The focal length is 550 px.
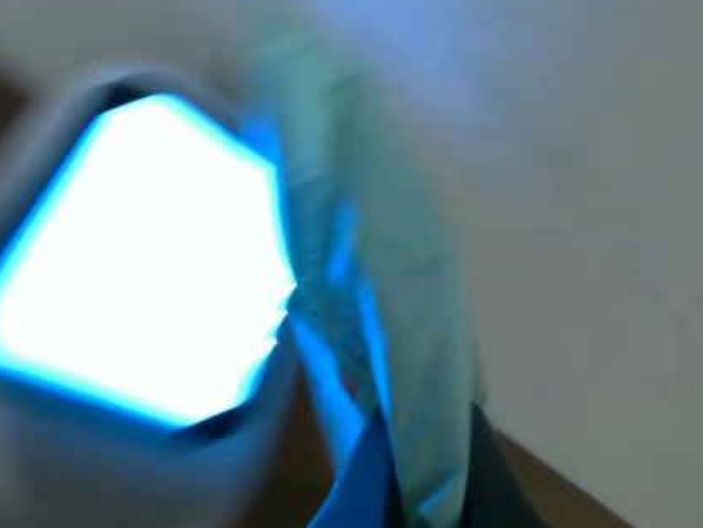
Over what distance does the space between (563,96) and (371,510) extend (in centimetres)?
16.8

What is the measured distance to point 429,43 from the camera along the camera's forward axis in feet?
0.61

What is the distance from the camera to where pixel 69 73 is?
218mm

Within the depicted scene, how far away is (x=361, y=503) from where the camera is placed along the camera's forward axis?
2.54 inches

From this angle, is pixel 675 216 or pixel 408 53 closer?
pixel 408 53

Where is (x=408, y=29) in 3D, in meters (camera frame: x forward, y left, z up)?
(0.184, -0.020, 0.080)

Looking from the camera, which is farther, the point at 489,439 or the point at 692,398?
the point at 692,398

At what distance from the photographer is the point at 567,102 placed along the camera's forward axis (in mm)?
187

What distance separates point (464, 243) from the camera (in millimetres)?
244

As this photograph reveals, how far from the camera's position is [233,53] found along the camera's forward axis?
0.20m

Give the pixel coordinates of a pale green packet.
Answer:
[375, 257]

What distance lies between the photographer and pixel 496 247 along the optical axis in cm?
24.2

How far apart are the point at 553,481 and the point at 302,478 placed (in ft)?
0.74

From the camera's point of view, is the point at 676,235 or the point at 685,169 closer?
the point at 685,169

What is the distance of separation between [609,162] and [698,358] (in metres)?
0.14

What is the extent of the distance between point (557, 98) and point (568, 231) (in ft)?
0.21

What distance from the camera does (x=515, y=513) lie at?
0.194 feet

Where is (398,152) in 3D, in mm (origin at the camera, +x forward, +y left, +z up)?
(214, -19, 44)
